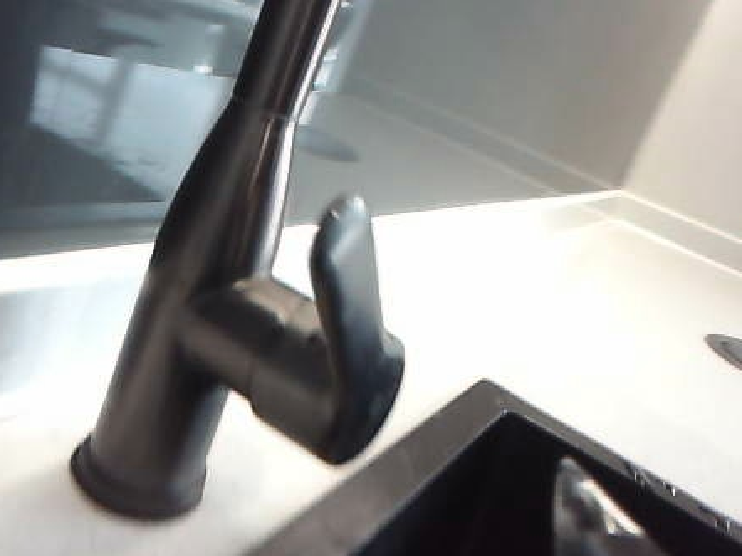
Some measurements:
> gripper pushed 10 centimetres where it points... still short of the lever seen at 344,323?
No
> For alignment with the lever seen at 344,323, is a left correction of the hand required?
No
